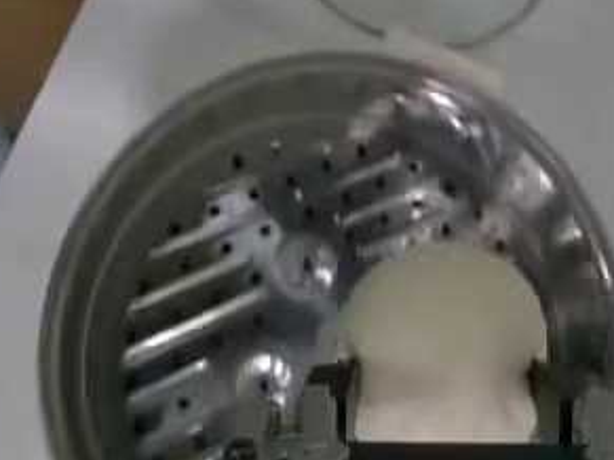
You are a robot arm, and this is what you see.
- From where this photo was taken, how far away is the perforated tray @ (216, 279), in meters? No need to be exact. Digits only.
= 0.41
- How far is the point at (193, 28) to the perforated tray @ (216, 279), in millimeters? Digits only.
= 291
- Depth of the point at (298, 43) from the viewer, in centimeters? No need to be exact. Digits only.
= 62
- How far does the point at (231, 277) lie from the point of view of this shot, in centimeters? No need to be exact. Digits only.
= 41
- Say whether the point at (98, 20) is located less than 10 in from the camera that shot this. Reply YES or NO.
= NO
